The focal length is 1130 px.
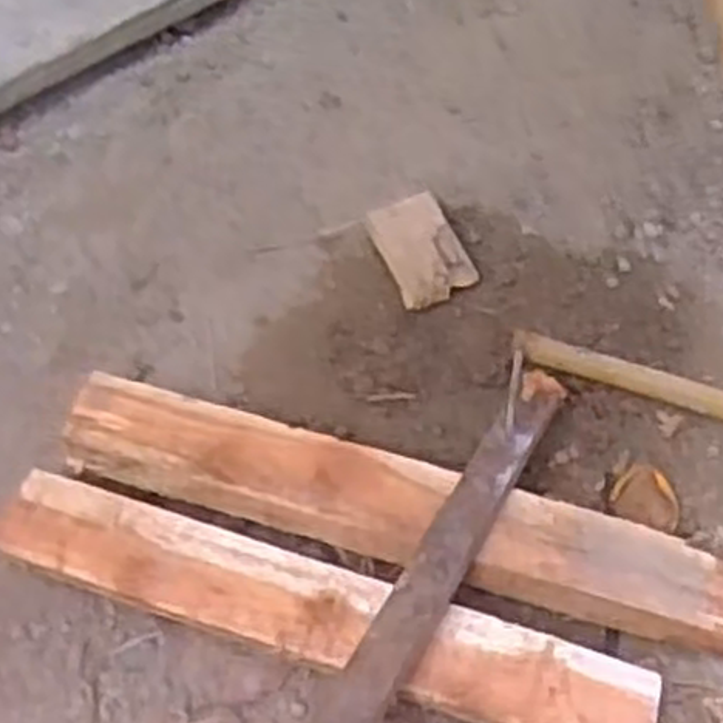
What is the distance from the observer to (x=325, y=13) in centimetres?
102.8

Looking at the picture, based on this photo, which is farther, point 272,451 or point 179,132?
point 179,132

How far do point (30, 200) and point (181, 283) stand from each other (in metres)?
0.146

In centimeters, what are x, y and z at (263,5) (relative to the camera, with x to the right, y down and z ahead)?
(-8.9, -32.4, 103.4)

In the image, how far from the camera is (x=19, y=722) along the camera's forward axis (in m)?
0.677

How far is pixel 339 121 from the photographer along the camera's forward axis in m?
0.957

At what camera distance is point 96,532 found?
27.72 inches

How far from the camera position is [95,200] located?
2.972ft

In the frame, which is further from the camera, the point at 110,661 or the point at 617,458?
the point at 617,458

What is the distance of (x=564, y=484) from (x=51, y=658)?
0.341 m

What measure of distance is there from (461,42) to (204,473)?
497 mm

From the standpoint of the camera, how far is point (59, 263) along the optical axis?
87.3 centimetres

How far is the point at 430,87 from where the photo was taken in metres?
0.977

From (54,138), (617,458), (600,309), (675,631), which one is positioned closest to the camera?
(675,631)

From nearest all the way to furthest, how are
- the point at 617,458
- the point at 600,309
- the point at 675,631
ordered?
the point at 675,631
the point at 617,458
the point at 600,309

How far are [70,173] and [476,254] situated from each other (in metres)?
0.332

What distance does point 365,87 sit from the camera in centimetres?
97.8

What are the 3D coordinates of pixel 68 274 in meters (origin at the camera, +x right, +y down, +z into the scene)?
(-0.220, -0.066, 0.868)

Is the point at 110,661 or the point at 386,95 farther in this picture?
the point at 386,95

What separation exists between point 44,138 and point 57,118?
2.4 centimetres

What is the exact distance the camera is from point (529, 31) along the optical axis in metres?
1.021

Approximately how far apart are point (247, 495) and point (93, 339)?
201 mm

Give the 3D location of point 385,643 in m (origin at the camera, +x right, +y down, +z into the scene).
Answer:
(0.013, 0.155, 0.626)
